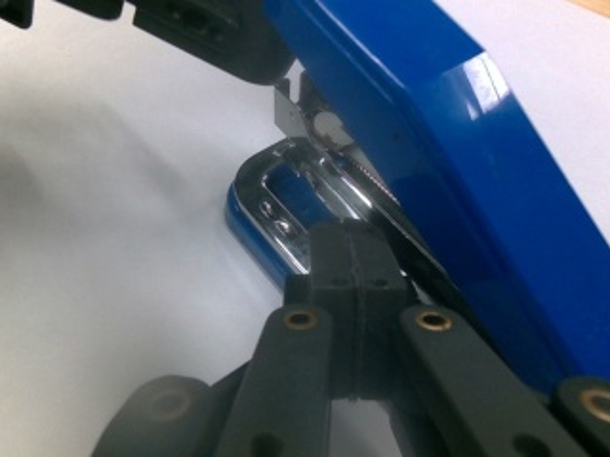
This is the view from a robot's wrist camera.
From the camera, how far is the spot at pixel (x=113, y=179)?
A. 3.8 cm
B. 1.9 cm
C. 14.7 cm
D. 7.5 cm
C

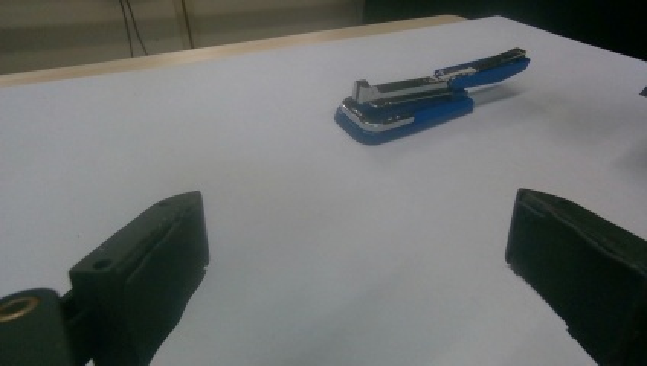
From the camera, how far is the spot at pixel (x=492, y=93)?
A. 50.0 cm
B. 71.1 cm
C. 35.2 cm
C

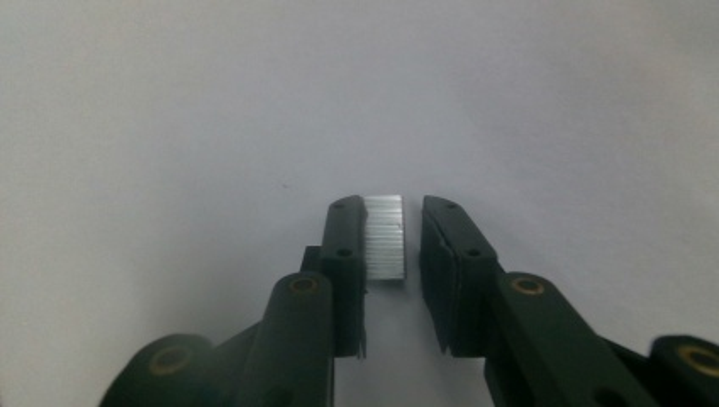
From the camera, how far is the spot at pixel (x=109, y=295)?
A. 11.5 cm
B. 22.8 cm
A

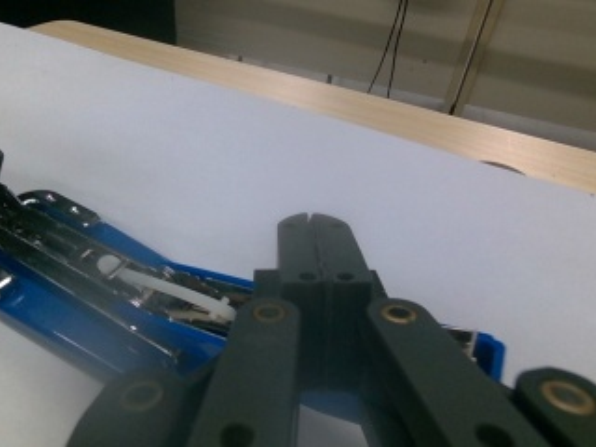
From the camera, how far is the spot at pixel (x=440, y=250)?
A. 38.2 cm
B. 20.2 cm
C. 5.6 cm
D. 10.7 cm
B

